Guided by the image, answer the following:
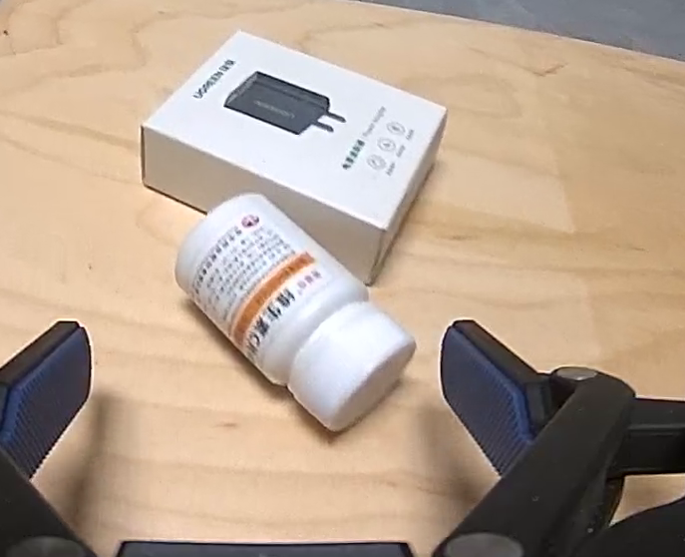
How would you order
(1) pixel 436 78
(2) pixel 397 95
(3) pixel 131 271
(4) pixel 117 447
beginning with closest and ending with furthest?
(4) pixel 117 447, (3) pixel 131 271, (2) pixel 397 95, (1) pixel 436 78

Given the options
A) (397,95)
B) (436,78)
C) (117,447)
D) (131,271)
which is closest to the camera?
(117,447)

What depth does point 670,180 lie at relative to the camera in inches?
10.30

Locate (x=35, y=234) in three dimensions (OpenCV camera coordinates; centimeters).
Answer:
(-8.8, -1.1, 20.1)

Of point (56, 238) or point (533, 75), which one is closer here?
point (56, 238)

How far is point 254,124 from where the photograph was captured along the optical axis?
206mm

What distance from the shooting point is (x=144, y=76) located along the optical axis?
0.25m

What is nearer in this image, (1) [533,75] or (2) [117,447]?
(2) [117,447]

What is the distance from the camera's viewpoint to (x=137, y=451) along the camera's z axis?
0.17 meters

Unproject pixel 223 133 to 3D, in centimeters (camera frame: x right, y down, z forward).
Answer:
(-3.3, -4.0, 20.1)

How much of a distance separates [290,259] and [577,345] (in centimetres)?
9.2

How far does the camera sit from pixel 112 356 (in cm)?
18.3

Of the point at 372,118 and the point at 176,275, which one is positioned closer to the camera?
the point at 176,275

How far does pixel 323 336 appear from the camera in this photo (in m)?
0.16

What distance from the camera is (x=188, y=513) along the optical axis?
0.532 ft

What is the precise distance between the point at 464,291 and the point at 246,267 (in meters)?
0.07

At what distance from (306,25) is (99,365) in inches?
6.55

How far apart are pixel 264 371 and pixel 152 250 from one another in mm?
56

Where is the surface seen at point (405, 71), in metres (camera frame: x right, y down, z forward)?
(0.025, -0.078, 0.275)

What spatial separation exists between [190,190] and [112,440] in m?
0.08

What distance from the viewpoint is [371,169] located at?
0.20 m

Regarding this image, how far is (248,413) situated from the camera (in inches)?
7.11

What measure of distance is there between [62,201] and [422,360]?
0.374 feet
